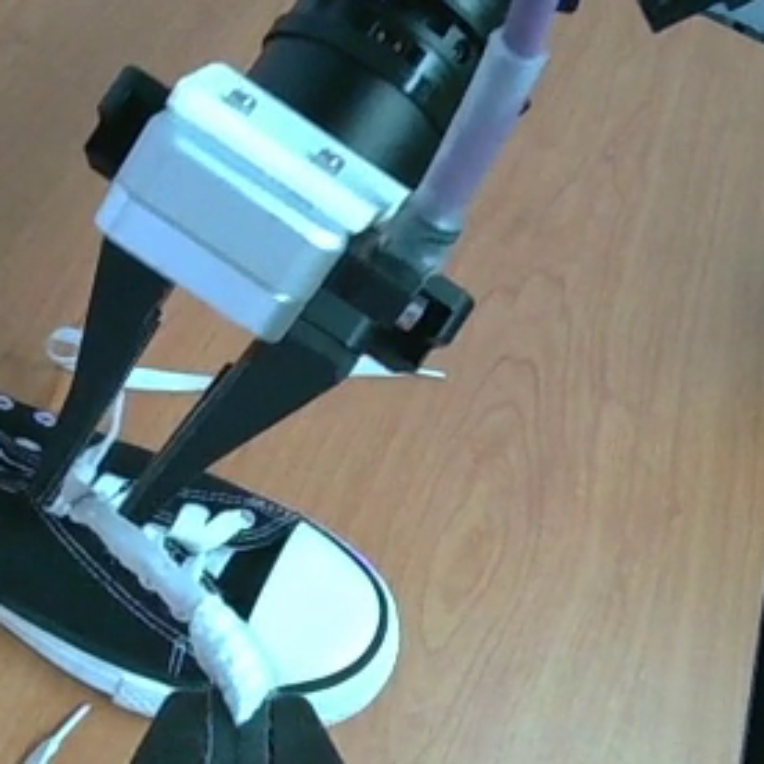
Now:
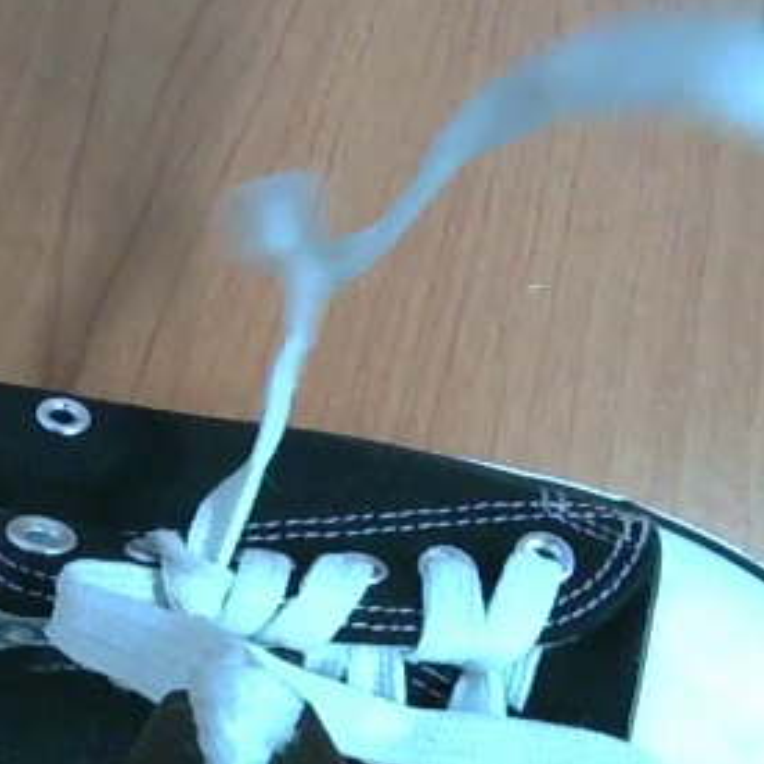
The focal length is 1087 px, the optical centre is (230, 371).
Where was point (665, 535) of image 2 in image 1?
[302, 523]
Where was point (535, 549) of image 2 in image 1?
[239, 513]
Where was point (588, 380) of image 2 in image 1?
[315, 471]
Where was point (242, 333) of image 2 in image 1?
[143, 414]
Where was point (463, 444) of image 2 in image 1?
[241, 487]
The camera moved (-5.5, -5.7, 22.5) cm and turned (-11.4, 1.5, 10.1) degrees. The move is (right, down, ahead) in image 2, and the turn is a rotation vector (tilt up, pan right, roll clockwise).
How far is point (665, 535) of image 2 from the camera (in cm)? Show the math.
Same point in image 1: (302, 523)
Lens distortion: small
With the camera's turn undone = (302, 523) rotated by (11.4, -1.5, -10.1) degrees = (279, 294)
Parallax in x = 279 − 665 = -386 px
Pixels from centre = 279 − 230 = 49 px
Depth = (focal length × move right − pixels from centre × move ahead) ÷ parallax = (1087 × (-5.5) − 49 × 22.5) ÷ (-386) = (-5978.5 − 1102.5) ÷ (-386) = -7081 ÷ (-386) = 18.3 cm
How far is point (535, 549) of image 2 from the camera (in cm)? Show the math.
Same point in image 1: (239, 513)
Lens distortion: small
With the camera's turn undone = (239, 513) rotated by (11.4, -1.5, -10.1) degrees = (216, 296)
Parallax in x = 216 − 535 = -319 px
Pixels from centre = 216 − 230 = -14 px
Depth = (focal length × move right − pixels from centre × move ahead) ÷ parallax = (1087 × (-5.5) − (-14) × 22.5) ÷ (-319) = (-5978.5 − (-315)) ÷ (-319) = -5663.5 ÷ (-319) = 17.8 cm
